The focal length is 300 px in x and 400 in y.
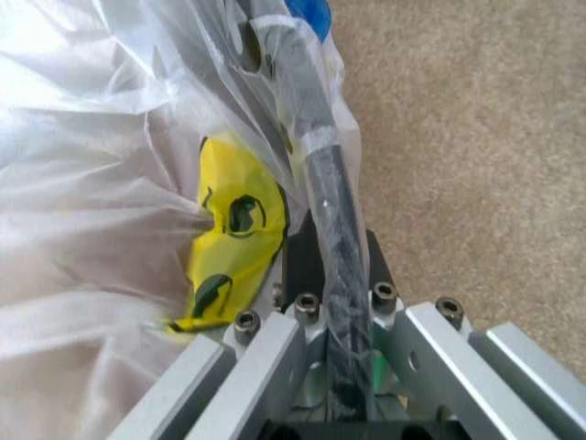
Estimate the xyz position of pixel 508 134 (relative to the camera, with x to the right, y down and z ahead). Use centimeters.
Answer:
(21.9, -6.7, 29.4)

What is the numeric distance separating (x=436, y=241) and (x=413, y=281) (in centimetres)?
3.9

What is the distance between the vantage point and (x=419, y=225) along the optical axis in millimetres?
309

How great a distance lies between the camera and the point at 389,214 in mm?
320

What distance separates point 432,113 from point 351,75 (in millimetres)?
98

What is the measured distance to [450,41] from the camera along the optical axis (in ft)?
1.059

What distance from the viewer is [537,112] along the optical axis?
28.9cm

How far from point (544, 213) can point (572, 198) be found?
0.024 metres

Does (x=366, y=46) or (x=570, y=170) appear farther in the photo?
(x=366, y=46)

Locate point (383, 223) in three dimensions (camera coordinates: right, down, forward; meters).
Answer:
(0.100, 0.000, 0.321)

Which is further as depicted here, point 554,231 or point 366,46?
point 366,46

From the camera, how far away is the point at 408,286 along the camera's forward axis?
0.305 m

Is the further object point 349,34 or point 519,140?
point 349,34

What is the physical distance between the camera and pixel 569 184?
0.273 m

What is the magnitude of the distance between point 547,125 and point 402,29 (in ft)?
0.535

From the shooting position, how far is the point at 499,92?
30.2cm

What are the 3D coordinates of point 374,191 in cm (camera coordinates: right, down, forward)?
(9.2, -2.6, 32.8)

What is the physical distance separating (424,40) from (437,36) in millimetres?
13

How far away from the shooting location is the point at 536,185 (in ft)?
0.923

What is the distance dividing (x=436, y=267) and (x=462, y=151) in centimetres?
9.4

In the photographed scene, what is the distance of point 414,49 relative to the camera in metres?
0.334
